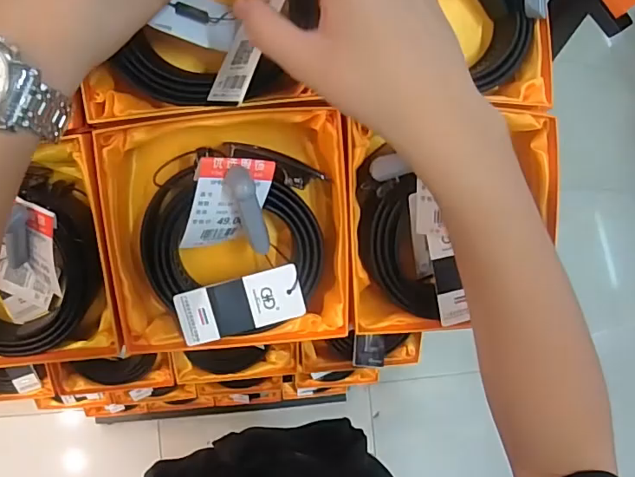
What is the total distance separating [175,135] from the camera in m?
0.359

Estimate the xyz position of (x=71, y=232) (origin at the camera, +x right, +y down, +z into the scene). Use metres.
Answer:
(-0.158, -0.008, 0.323)

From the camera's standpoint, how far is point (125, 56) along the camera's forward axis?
0.298 meters

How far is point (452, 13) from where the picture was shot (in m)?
0.358

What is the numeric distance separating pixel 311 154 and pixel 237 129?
56mm

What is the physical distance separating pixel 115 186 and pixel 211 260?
0.086m

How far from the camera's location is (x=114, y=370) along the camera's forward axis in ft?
1.967

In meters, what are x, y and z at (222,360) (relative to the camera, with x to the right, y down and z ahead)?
(-0.111, 0.143, 0.613)

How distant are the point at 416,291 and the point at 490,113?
14.7 cm

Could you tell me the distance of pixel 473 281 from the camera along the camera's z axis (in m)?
0.281

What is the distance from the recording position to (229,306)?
1.102 ft

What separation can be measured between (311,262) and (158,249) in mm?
99

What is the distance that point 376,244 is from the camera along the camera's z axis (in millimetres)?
355

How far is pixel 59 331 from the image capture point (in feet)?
1.070

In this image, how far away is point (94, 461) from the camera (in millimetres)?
3768

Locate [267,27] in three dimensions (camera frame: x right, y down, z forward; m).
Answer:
(-0.020, -0.104, 0.247)
